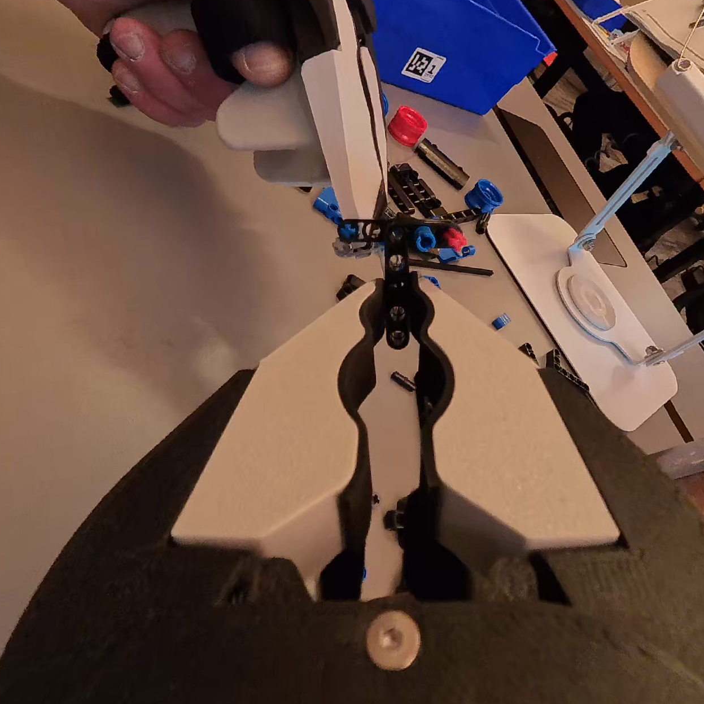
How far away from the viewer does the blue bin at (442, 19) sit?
38.6 cm from the camera.
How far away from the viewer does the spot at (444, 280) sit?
33.7 cm from the camera.
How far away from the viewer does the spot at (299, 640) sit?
5.2 cm from the camera.
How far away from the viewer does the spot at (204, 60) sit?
18.5 cm from the camera.
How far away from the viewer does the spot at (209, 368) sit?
21.9 cm from the camera.
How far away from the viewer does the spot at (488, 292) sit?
35.5 cm from the camera.
